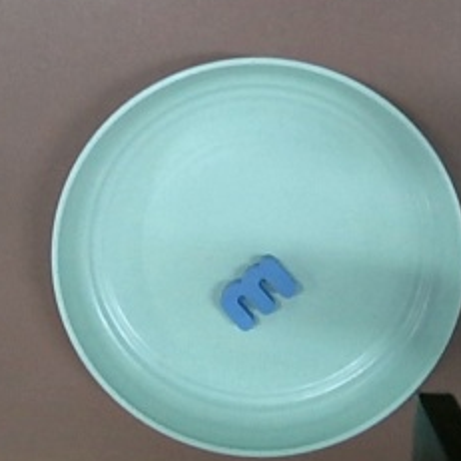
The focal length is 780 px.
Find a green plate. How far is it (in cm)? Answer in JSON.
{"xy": [240, 160], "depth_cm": 38.6}
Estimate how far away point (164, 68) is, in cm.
38.4
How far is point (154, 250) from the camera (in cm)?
39.5
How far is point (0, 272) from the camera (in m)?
0.403
